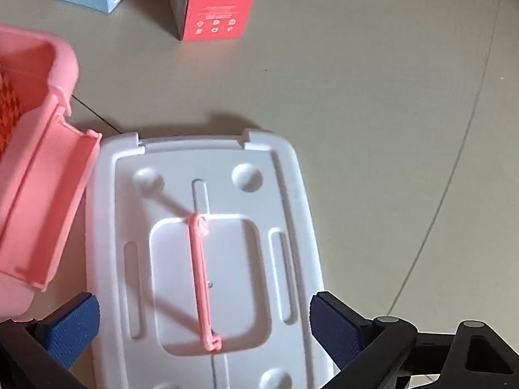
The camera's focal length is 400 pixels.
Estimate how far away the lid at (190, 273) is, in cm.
33.5
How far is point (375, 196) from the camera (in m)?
0.384
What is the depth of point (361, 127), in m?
0.410
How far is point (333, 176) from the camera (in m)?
0.385
